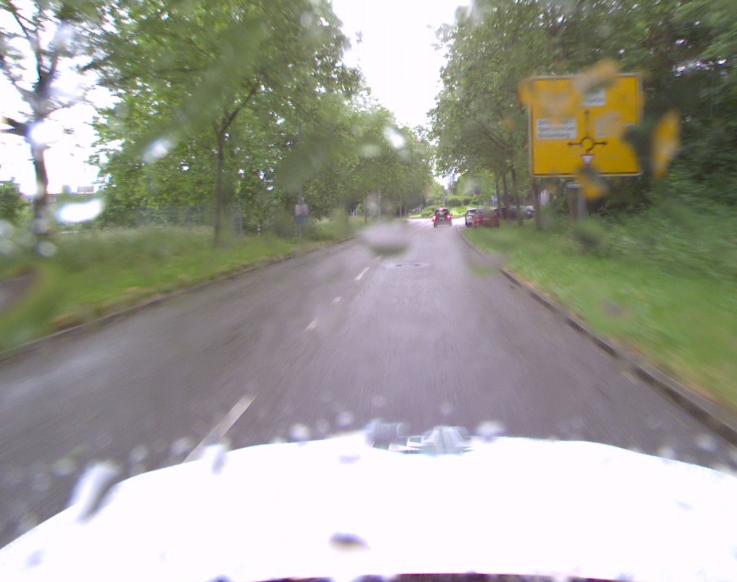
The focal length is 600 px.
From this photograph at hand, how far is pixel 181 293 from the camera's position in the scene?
12.7 metres

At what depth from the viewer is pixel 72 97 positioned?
67.2 feet

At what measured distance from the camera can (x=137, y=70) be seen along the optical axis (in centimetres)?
1381

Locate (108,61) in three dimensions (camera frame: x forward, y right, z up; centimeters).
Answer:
(1125, -484, 430)

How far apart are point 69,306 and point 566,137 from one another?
37.4ft

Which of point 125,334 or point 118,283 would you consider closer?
point 125,334

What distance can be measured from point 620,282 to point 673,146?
520 inches

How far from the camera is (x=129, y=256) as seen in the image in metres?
17.4

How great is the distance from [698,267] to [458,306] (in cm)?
442

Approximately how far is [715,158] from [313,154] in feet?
78.9

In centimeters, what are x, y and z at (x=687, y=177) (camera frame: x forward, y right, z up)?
(1666, 939, 328)

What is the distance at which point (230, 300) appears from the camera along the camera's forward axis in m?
11.5

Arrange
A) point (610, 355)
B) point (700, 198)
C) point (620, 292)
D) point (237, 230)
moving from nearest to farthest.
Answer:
point (610, 355) → point (620, 292) → point (700, 198) → point (237, 230)

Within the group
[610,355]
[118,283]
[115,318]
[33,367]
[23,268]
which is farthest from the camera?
[23,268]

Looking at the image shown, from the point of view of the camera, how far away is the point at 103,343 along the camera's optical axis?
26.6 ft

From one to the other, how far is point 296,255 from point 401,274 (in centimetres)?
935

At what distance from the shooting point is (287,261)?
20330mm

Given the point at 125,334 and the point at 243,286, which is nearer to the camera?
the point at 125,334

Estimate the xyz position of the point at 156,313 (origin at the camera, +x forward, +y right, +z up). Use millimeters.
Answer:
(10299, -3412, -294)

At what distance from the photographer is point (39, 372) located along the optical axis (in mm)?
6654

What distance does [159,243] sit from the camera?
19.6 metres

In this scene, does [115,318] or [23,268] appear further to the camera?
[23,268]

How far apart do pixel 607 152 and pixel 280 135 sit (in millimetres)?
22964
